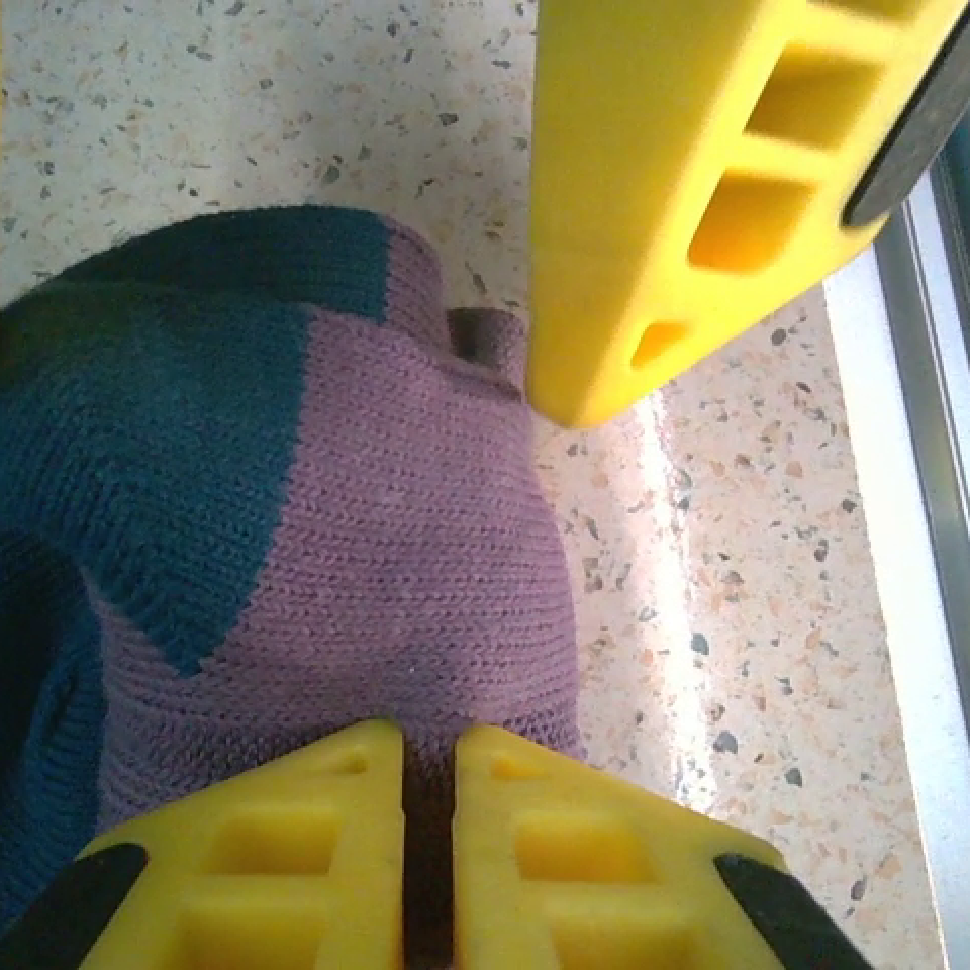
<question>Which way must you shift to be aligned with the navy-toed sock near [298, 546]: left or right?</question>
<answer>The navy-toed sock near [298, 546] lies to the gripper's left.</answer>
